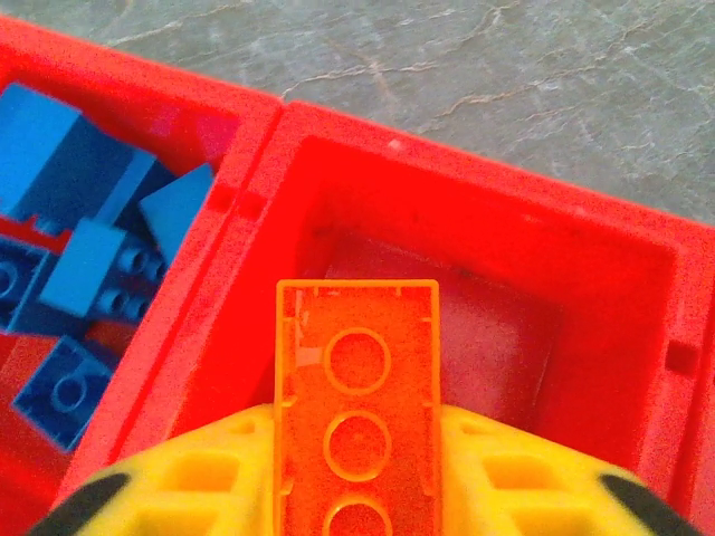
<question>What's the 3D distance the point at (x=613, y=399) to the point at (x=74, y=155)?</question>
<answer>18.8 centimetres</answer>
<question>Estimate the camera's range to the point at (x=83, y=257).</question>
<answer>15.1 centimetres</answer>
<question>Let me know the depth of the point at (x=74, y=155).</question>
<answer>15.3 centimetres</answer>
<question>farther from camera: the point at (x=72, y=122) or the point at (x=189, y=175)?</question>
<answer>The point at (x=189, y=175)</answer>
<question>Distance between the point at (x=72, y=122) and the point at (x=144, y=93) please</question>
<answer>3.3 centimetres</answer>
<question>Pick the farther one: the point at (x=613, y=399) or the point at (x=144, y=93).</question>
<answer>The point at (x=144, y=93)</answer>
<question>How far away does the point at (x=458, y=240) sit from the point where this was shot?</question>
<answer>15.2 centimetres</answer>
<question>Work out how far the point at (x=83, y=257) is from the point at (x=189, y=175).</question>
<answer>4.9 centimetres</answer>
